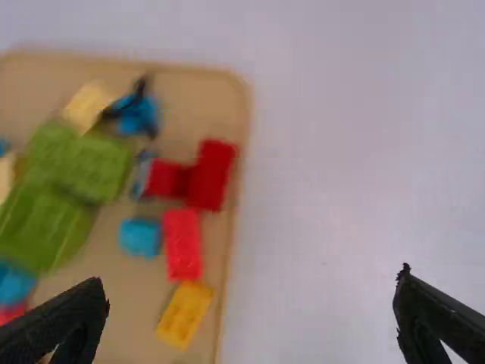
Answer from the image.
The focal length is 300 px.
- Edge to edge, how wide is the yellow brick at [183, 315] (metres)? Tell me briefly.
- Somewhere near 0.033 m.
- Please tell me the depth of the yellow brick at [183, 315] as seen from the camera. Measure in metres. Tell me briefly.
- 0.262 m from the camera.
